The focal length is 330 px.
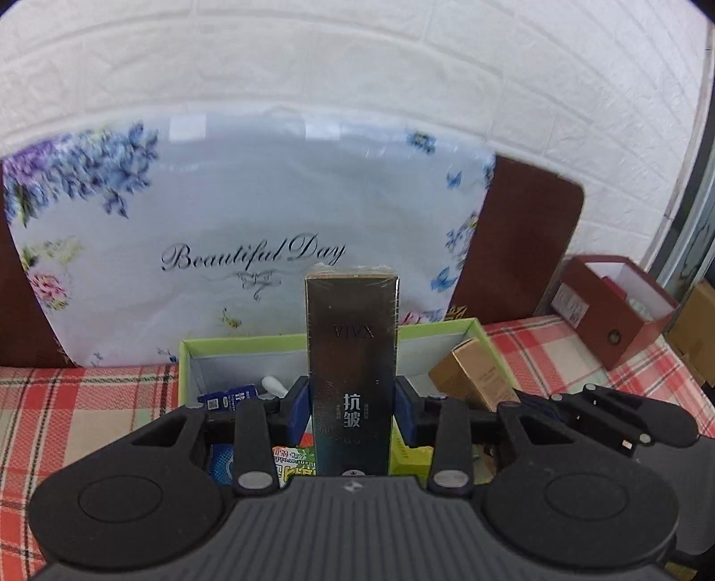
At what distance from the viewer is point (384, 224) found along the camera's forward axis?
1.011 ft

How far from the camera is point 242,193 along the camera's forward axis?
0.809ft

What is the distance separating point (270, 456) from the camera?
6.9 cm

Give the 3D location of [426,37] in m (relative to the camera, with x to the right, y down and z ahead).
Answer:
(0.065, -0.234, 0.219)

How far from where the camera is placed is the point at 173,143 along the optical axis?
0.201 metres

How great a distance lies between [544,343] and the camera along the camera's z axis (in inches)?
17.29

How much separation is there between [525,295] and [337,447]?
438 millimetres

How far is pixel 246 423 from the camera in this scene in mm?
84

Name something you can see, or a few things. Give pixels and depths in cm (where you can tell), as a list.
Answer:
- brown board (523, 233): 38.0 cm
- red open box (626, 322): 37.5 cm
- open green-rimmed box (241, 342): 25.4 cm
- plaid tablecloth (67, 402)

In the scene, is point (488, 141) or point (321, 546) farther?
point (488, 141)

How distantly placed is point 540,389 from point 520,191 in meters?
0.251

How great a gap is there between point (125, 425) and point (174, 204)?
0.707 feet

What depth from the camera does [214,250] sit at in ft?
0.881

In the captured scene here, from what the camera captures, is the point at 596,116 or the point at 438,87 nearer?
the point at 438,87

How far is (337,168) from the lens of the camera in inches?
10.23

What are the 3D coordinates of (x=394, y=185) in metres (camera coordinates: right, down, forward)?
(0.038, -0.106, 0.286)

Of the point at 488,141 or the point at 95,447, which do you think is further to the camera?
the point at 488,141

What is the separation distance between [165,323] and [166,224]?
11.2 centimetres
